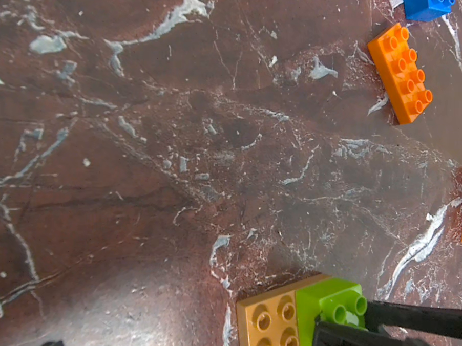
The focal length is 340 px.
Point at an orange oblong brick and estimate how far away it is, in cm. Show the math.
Location: (395, 57)
Edge pixels: (385, 31), (419, 114)
Size in pixels = sqrt((419 - 385)**2 + (114 - 31)**2) = 90 px
True size ~ 6.2 cm
Distance = focal length * true size / size in pixels = 340 * 6.2 / 90 = 23.4 cm
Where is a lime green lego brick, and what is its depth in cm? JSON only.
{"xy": [333, 300], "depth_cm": 17.8}
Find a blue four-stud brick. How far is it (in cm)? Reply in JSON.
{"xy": [429, 0], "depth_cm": 26.1}
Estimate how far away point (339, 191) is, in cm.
22.6
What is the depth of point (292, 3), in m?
0.215
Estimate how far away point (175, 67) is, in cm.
17.1
